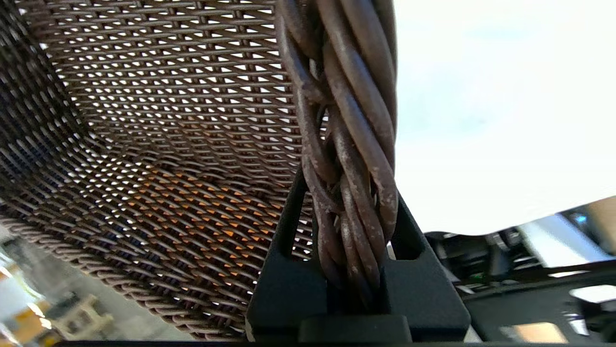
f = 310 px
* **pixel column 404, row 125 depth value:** 14.1 in.
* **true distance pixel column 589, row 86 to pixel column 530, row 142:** 2.5 in.
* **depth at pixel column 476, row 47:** 11.8 in.
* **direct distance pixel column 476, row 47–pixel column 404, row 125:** 4.0 in.
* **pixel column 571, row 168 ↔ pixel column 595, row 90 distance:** 2.8 in.
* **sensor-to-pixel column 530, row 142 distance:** 12.0 in.
